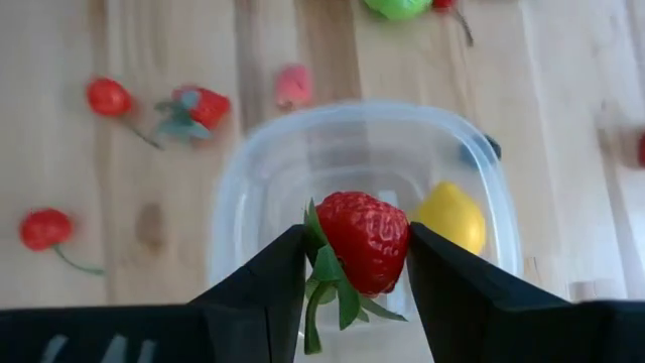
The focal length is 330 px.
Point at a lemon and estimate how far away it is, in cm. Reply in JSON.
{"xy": [450, 218], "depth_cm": 18.7}
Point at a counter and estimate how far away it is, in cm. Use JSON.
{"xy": [60, 160], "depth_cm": 22.7}
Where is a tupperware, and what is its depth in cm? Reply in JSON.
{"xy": [252, 172], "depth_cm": 22.5}
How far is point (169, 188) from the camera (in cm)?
22.9
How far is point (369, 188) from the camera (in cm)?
23.1
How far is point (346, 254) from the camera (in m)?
0.09
